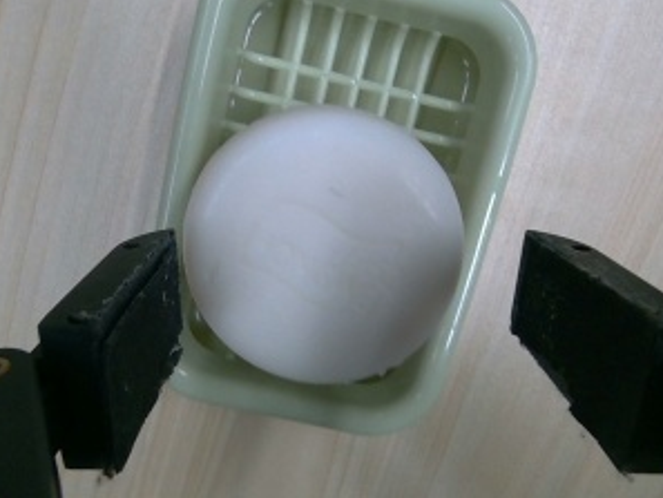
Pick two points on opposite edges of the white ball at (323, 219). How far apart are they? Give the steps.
True size ~ 6.2 cm
Edge pixels: (323, 108), (323, 382)
Apparent size = 382 - 108 = 274 px
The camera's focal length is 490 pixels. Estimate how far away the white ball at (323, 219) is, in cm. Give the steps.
Distance = focal length * true size / apparent size = 490 * 6.2 / 274 = 11.1 cm
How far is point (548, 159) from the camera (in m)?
0.153
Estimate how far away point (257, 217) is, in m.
0.103
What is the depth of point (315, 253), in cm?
10.4
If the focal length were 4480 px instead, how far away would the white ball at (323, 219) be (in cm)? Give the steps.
Distance = focal length * true size / apparent size = 4480 * 6.2 / 274 = 101.4 cm
